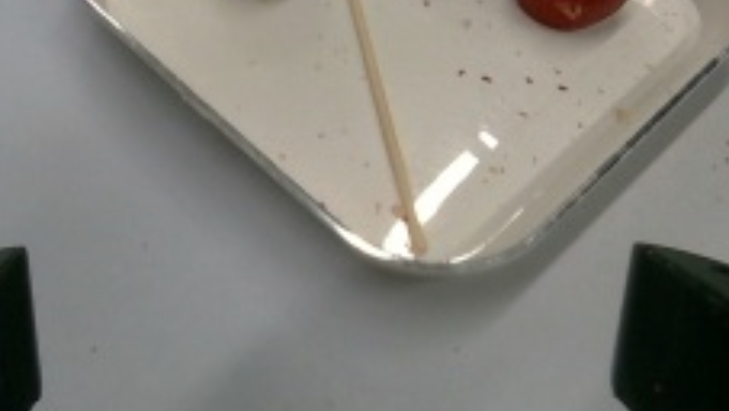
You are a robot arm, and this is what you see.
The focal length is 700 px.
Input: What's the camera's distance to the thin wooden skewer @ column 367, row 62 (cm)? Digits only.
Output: 19.1
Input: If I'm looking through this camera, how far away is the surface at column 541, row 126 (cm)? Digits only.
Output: 18.9
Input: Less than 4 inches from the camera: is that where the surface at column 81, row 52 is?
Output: No.
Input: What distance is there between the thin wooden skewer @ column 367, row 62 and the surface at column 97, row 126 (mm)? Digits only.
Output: 73
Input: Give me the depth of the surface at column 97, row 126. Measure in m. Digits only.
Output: 0.174
